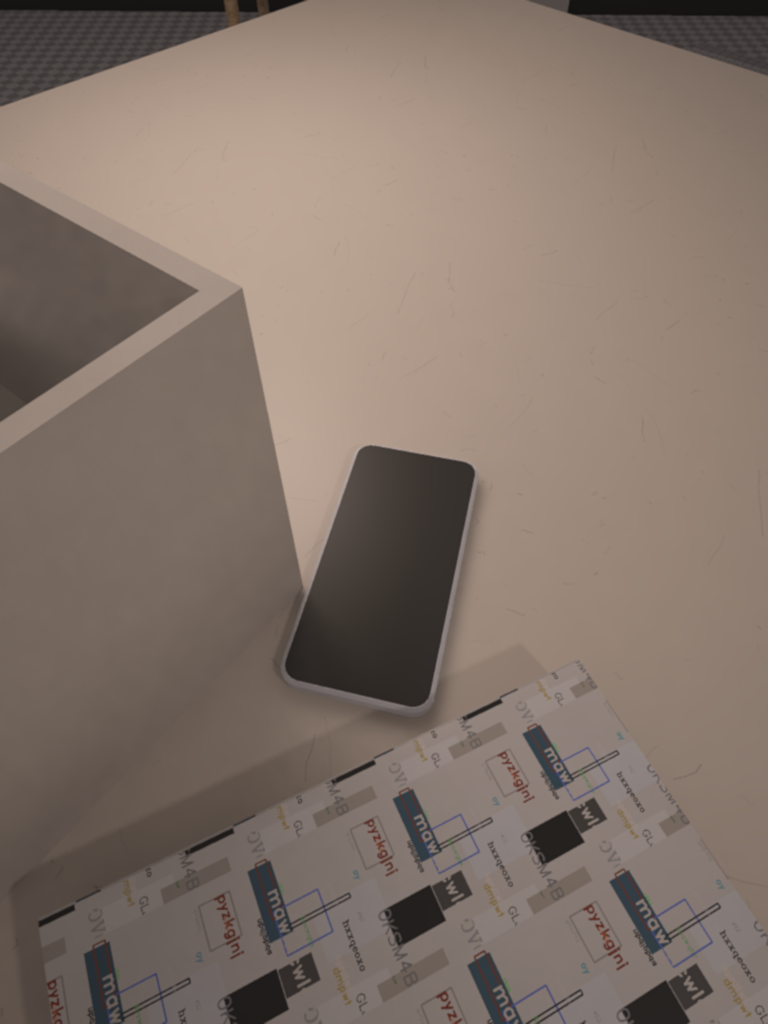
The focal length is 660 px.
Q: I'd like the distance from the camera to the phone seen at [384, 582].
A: 315 mm
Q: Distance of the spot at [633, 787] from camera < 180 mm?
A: no
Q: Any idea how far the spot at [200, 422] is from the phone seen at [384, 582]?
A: 142 mm
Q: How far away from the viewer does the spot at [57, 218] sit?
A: 209 mm
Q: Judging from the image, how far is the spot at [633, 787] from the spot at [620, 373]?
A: 258 mm
